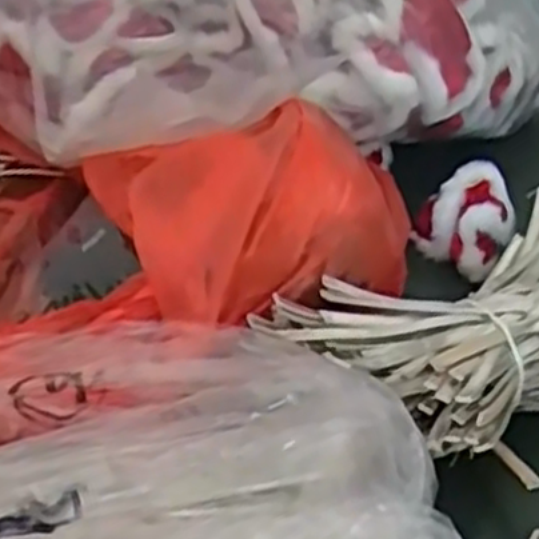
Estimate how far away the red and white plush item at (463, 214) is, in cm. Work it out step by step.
Edges: (492, 161), (428, 259)
True size ~ 8.5 cm
Size in pixels = sqrt((492 - 428)**2 + (259 - 161)**2) = 117 px
Focal length ~ 940 px
Depth = focal length * true size / size in pixels = 940 * 8.5 / 117 = 68.3 cm
